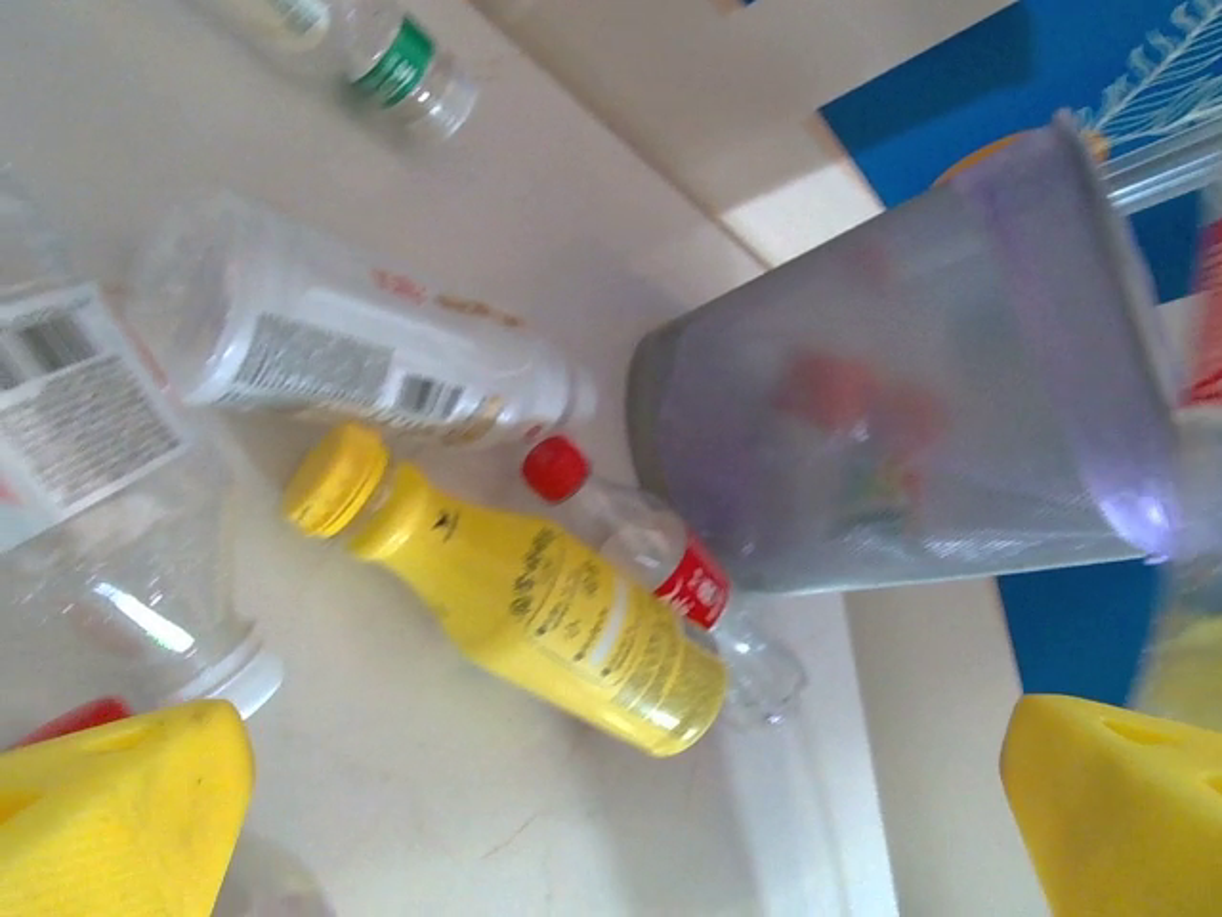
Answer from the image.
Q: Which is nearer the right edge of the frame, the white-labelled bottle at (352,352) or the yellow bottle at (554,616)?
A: The yellow bottle
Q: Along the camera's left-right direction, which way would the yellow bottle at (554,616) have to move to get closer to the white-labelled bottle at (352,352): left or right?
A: Left
